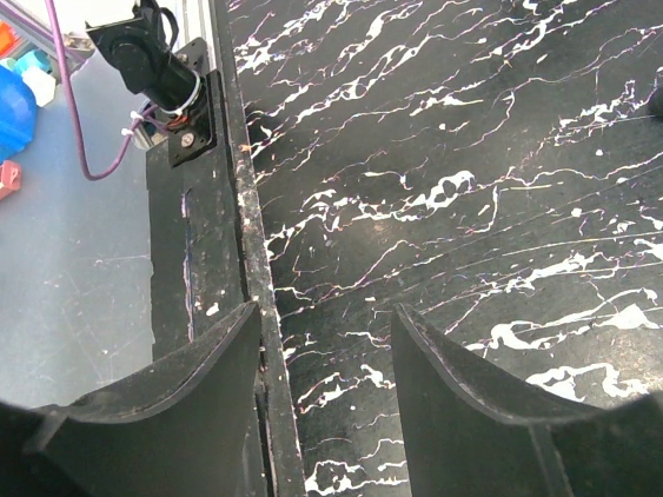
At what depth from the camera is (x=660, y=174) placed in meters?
0.310

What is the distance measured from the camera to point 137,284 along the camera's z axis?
526 millimetres

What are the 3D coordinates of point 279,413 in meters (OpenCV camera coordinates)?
(-0.044, 0.139, 0.386)

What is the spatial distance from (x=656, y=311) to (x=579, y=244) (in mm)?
62

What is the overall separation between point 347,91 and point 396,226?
168 mm

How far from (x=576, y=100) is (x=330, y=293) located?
24.8cm

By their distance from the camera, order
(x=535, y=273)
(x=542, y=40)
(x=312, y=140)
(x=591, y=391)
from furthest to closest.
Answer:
(x=312, y=140), (x=542, y=40), (x=535, y=273), (x=591, y=391)

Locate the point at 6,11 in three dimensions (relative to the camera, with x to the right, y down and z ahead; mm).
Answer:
(-535, -390, 753)

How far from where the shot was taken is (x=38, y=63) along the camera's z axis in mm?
829

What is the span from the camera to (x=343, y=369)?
37.0 centimetres

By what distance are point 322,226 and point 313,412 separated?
0.164 metres

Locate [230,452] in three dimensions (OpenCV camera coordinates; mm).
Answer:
(-23, 47, 104)

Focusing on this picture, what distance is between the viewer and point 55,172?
714 mm

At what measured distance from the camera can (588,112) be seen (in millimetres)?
348

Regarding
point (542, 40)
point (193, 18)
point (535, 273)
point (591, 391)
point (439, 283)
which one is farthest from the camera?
point (193, 18)

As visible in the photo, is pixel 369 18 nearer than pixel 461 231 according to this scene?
No

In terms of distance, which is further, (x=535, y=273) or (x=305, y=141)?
(x=305, y=141)

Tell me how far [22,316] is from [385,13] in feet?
1.975

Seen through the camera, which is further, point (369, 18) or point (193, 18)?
point (193, 18)

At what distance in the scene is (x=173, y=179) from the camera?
561mm

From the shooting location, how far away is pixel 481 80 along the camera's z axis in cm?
40.2

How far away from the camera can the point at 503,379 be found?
0.279 ft
